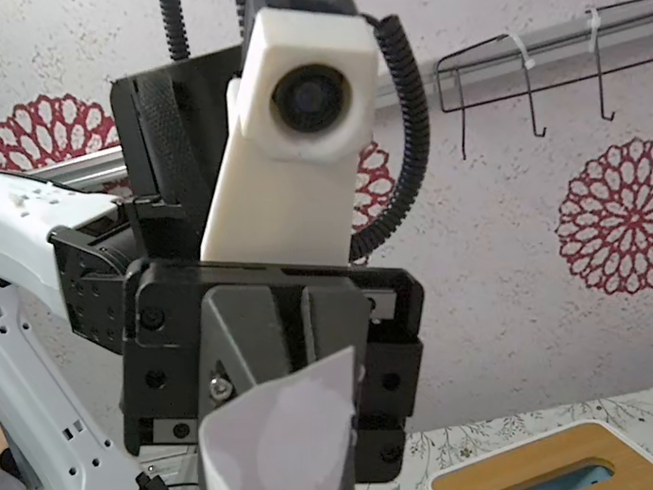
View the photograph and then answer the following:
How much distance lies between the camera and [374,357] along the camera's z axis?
18.7cm

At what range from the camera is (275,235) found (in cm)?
20.4

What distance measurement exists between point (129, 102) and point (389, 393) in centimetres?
17.1

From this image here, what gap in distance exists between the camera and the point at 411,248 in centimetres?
76.6

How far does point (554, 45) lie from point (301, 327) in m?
0.59

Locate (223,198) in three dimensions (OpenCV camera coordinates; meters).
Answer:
(-0.033, -0.013, 0.198)

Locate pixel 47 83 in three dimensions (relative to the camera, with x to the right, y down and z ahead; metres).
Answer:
(-0.314, -0.166, 0.702)

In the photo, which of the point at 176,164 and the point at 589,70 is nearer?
the point at 176,164

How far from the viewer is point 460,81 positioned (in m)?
0.69

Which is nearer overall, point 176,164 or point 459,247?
point 176,164

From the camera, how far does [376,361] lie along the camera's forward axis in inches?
7.38

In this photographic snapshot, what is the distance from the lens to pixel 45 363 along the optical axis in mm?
464

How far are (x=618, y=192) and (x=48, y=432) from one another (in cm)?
64.3

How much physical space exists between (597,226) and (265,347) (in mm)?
679

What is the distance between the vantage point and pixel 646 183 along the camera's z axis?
2.471ft

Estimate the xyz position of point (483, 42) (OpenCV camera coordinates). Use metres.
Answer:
(0.158, -0.191, 0.690)

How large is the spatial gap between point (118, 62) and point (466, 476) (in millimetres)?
537

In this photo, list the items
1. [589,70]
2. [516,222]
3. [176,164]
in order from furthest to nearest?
[516,222] → [589,70] → [176,164]

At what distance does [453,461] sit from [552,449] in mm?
139

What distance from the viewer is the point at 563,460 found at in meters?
0.56

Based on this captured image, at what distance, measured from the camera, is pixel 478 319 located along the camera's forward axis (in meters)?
0.79

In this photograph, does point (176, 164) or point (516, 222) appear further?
point (516, 222)

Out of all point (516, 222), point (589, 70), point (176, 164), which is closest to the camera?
point (176, 164)
